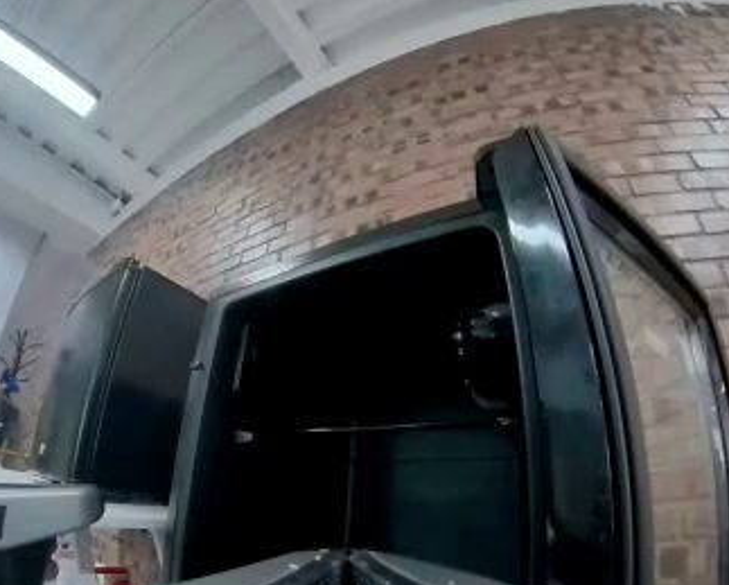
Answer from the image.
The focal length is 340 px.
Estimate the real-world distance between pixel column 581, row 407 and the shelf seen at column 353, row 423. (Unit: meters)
Around 0.479m, point to point.

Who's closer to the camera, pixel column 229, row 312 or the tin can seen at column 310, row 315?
No tin can in view, so I can't say.

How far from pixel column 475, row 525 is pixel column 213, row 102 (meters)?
Around 2.485m, point to point.

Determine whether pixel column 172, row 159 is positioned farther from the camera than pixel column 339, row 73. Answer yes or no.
Yes

